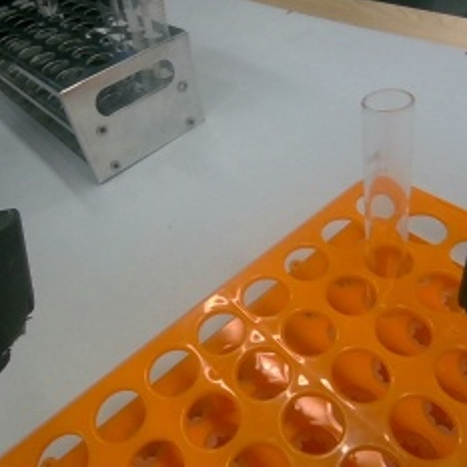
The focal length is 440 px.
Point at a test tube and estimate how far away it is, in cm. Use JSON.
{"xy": [389, 103], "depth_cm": 12.7}
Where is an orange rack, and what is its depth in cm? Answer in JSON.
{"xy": [327, 367], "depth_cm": 14.4}
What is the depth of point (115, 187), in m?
0.314
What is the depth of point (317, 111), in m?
0.335
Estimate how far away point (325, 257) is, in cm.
17.8
